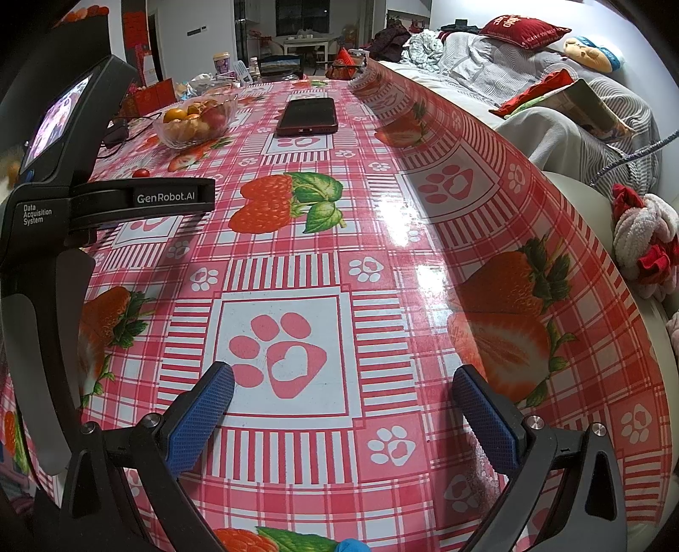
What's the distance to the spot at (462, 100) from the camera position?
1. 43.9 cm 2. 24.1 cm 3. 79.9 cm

3. 79.9 cm

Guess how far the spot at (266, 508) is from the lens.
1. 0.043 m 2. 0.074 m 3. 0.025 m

2. 0.074 m

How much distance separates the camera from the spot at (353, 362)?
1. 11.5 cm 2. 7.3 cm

1. 11.5 cm

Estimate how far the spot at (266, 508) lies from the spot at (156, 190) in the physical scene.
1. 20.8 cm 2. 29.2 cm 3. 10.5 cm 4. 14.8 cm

4. 14.8 cm

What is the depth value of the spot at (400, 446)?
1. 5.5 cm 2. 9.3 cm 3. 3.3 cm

2. 9.3 cm

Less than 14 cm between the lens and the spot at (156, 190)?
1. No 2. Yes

2. Yes

